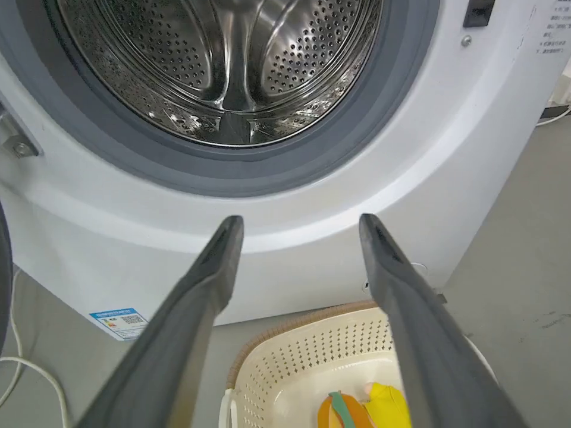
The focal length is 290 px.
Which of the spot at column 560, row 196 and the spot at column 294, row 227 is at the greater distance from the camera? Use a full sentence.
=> Ranking the spot at column 560, row 196 and the spot at column 294, row 227 by depth, the farther comes out as the spot at column 560, row 196.
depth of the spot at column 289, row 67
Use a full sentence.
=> The camera sees the spot at column 289, row 67 at a depth of 33.6cm.
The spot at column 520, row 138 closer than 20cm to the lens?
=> no
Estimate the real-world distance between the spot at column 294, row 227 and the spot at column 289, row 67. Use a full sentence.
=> The estimated distance from the spot at column 289, row 67 to the spot at column 294, row 227 is 19.7cm.
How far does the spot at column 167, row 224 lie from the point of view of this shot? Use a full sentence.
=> The spot at column 167, row 224 lies at roughly 36.3cm from the camera.
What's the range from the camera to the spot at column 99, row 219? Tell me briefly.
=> The depth of the spot at column 99, row 219 is 33.6cm.
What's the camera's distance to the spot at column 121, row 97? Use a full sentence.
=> The spot at column 121, row 97 lies at roughly 33.7cm from the camera.
